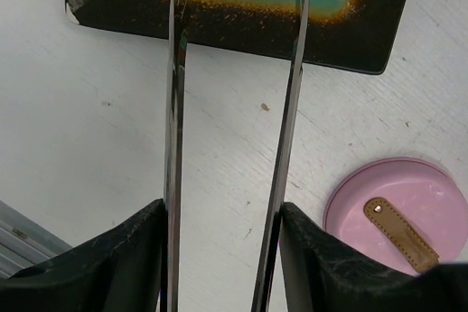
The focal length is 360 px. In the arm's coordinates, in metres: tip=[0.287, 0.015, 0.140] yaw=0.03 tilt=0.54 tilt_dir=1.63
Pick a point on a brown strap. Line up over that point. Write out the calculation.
Brown strap: pixel (380, 211)
Where the gripper would land: (234, 132)
Gap right in the image ≈ 0.108 m
Gap up in the image ≈ -0.052 m
Image right, in the arm's axes = (cos(yaw), sin(yaw)) = (cos(0.03), sin(0.03)) = (1.000, 0.030)
Image up, in the arm's axes = (-sin(yaw), cos(yaw)) = (-0.030, 1.000)
Move = gap right × image right + gap up × image up = 0.108 × (1.000, 0.030) + (-0.052) × (-0.030, 1.000) = (0.110, -0.049) m
Target = tip + move = (0.287, 0.015) + (0.110, -0.049) = (0.397, -0.034) m
Length of the move = √(0.110² + (-0.049)²) = 0.120 m
Lined up already (within 0.02 m)? 0.120 ≥ 0.02, so no
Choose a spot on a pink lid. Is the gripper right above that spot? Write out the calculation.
Pink lid: pixel (415, 185)
Where the gripper would land: (234, 132)
Gap right in the image ≈ 0.131 m
Gap up in the image ≈ -0.033 m
Image right, in the arm's axes = (cos(yaw), sin(yaw)) = (cos(0.03), sin(0.03)) = (1.000, 0.030)
Image up, in the arm's axes = (-sin(yaw), cos(yaw)) = (-0.030, 1.000)
Move = gap right × image right + gap up × image up = 0.131 × (1.000, 0.030) + (-0.033) × (-0.030, 1.000) = (0.132, -0.029) m
Target = tip + move = (0.287, 0.015) + (0.132, -0.029) = (0.419, -0.014) m
Length of the move = √(0.132² + (-0.029)²) = 0.135 m
Lined up (within 0.02 m)? 0.135 ≥ 0.02, so no
